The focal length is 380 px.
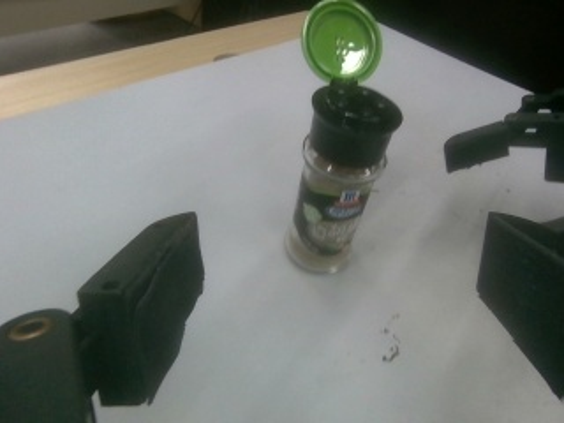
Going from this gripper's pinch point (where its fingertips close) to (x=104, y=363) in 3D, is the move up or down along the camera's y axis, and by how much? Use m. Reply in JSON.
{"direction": "down", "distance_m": 0.019}

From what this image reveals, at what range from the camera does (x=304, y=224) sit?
0.685 feet

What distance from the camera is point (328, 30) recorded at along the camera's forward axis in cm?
18.4

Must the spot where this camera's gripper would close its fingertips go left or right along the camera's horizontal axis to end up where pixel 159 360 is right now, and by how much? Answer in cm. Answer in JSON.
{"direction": "left", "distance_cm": 3.9}

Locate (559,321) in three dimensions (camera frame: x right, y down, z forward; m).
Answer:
(0.050, 0.020, 0.066)

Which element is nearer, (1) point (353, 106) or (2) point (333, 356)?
(1) point (353, 106)

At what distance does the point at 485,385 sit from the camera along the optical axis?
19.3 cm

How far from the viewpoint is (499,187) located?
31.6 cm

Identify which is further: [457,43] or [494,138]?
[457,43]

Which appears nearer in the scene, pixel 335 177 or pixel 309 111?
pixel 335 177

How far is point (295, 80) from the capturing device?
399 mm

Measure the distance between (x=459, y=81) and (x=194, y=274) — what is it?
46.7 centimetres

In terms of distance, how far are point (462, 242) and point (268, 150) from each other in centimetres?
16.2

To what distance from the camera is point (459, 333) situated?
213 mm

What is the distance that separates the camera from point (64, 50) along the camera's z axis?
1.624m

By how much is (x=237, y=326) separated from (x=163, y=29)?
2013 millimetres

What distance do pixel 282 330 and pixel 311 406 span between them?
0.131 ft

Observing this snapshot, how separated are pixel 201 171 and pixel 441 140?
22.6 cm

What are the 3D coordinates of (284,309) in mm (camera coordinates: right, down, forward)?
(2, 54, 211)

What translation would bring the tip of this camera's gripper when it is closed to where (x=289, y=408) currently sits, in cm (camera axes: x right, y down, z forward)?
(-1.2, 8.3, 6.3)

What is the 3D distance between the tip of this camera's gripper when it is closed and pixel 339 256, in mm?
114

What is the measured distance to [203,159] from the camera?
11.48 inches

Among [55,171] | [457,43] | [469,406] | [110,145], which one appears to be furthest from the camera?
[457,43]

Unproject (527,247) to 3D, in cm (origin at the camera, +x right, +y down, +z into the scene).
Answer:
(5.0, 0.7, 7.4)

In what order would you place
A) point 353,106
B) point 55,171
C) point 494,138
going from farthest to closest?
point 55,171
point 494,138
point 353,106

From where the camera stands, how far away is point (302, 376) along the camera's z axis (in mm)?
187

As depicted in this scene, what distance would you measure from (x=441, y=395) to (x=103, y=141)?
277 millimetres
